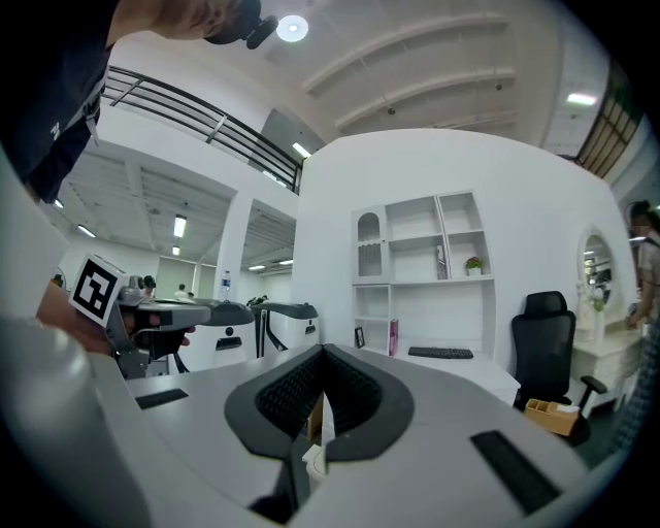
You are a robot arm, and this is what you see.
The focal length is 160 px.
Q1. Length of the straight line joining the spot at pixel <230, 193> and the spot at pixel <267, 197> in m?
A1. 0.46 meters

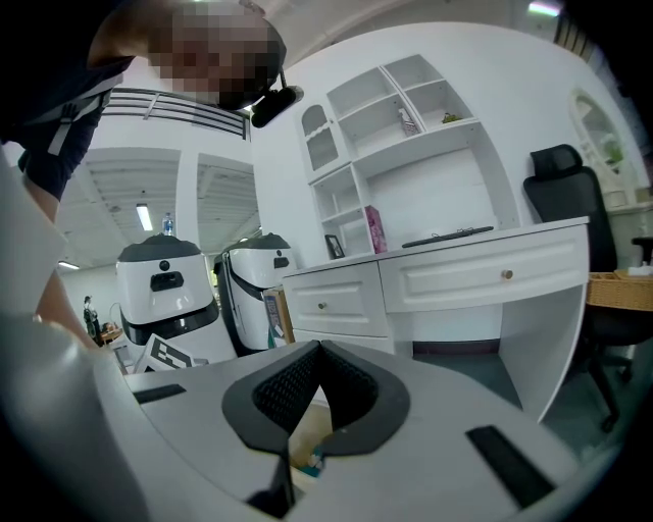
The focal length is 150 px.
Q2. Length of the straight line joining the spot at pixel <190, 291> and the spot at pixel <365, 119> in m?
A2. 1.34 meters

